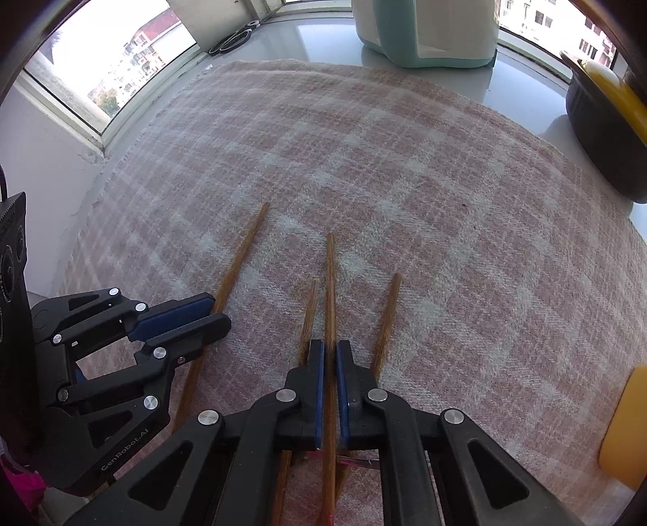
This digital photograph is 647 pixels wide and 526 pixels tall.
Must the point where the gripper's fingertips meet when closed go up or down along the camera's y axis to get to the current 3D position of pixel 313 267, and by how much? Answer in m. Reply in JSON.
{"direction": "up", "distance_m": 0.045}

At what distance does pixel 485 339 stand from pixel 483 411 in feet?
0.133

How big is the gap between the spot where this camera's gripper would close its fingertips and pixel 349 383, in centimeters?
4.3

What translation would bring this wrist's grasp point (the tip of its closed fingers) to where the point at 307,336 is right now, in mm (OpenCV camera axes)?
(-11, -7, 3)

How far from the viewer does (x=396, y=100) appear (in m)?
0.157

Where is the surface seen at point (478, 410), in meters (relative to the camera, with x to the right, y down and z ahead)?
(0.082, 0.069, 0.102)

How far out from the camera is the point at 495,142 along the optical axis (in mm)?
132

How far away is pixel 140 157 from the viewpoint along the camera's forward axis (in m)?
0.230

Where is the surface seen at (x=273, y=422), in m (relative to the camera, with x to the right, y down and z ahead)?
(-0.016, 0.043, 0.066)

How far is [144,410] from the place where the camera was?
0.238 ft

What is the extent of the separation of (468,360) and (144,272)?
0.804ft

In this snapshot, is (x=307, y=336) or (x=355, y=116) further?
(x=355, y=116)

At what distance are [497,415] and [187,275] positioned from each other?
219 millimetres

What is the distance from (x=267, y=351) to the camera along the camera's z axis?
135mm

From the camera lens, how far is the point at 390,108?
15.6 cm

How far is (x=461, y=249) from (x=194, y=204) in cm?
19.5

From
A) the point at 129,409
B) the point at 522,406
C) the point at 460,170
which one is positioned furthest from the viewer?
the point at 460,170

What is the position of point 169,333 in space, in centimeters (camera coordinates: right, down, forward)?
(-8.3, 2.7, 11.1)

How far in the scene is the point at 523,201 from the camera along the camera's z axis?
119 mm

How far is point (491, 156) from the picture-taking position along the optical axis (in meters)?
0.130

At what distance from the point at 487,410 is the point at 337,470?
89 mm

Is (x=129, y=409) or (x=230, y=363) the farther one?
(x=230, y=363)

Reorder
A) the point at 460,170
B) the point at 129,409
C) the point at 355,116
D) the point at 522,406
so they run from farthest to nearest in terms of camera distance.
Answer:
the point at 355,116, the point at 460,170, the point at 522,406, the point at 129,409

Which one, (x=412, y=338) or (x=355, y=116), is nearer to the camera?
(x=412, y=338)

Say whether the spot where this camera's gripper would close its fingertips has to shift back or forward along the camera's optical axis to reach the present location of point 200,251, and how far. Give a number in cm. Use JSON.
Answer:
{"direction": "forward", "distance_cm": 3.2}

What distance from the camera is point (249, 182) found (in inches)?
6.53

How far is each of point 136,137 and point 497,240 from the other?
0.469 m
